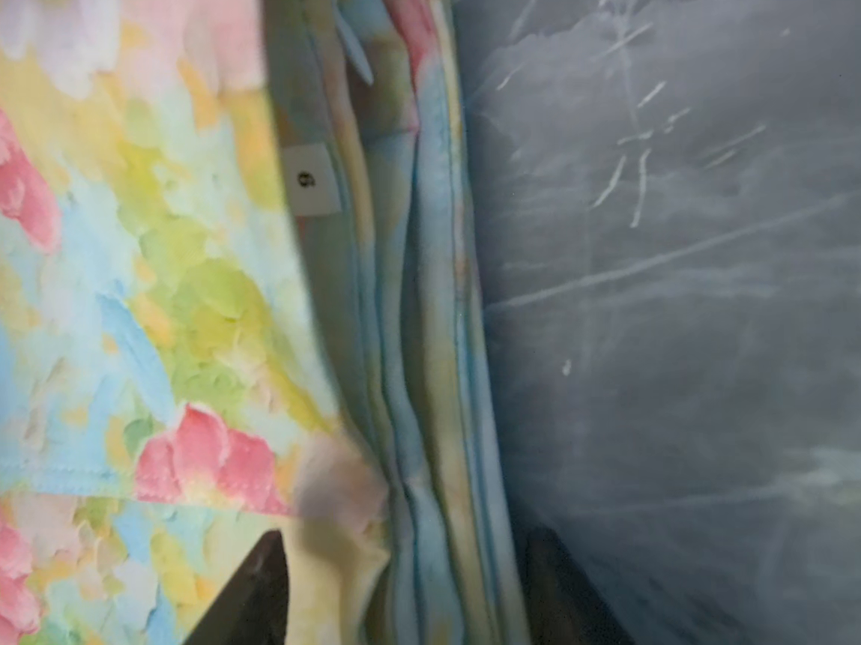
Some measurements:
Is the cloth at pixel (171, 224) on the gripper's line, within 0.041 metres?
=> no
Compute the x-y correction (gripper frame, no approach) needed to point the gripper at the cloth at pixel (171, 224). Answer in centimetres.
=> 4.4 centimetres left, then 5.1 centimetres up
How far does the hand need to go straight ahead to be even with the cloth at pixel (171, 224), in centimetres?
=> 2.9 centimetres
